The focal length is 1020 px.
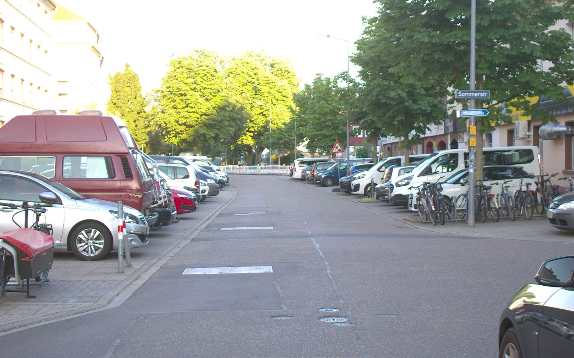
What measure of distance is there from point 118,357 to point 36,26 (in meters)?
64.4

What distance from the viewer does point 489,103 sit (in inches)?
1095

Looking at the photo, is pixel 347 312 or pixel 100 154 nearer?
pixel 347 312

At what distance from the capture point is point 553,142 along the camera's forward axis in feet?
128

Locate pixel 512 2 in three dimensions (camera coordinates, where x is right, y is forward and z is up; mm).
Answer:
(5670, 25535, 4295)

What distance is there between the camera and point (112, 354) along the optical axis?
8332mm

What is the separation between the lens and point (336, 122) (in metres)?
79.5

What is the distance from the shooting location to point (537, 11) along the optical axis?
26.2 m

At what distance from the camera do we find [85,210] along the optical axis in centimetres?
1643

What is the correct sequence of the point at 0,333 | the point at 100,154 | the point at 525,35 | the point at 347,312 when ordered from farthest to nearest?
1. the point at 525,35
2. the point at 100,154
3. the point at 347,312
4. the point at 0,333

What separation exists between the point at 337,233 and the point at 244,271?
758cm

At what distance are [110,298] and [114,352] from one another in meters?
3.57

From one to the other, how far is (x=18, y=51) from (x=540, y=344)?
201 feet

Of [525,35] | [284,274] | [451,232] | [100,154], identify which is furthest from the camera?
[525,35]

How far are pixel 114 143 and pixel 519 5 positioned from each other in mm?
11834

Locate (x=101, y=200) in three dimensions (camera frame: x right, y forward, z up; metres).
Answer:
(-3.02, 16.83, -0.42)

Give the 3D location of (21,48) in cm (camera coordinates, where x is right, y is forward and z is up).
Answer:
(-1688, 6555, 811)

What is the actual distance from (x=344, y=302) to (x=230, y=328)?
2.17m

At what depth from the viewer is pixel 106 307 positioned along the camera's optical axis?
36.6ft

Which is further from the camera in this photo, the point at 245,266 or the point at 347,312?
the point at 245,266

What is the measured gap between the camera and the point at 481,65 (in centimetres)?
2443

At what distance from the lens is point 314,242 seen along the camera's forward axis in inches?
782

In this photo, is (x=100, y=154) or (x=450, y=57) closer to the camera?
(x=100, y=154)
